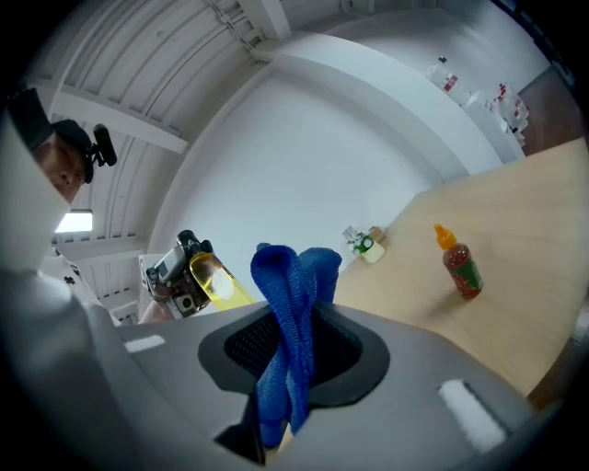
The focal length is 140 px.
point x=225, y=205 z distance from camera (centimetres): 112
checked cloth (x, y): Checked cloth not visible.
cloth position in the image: x=289, y=321
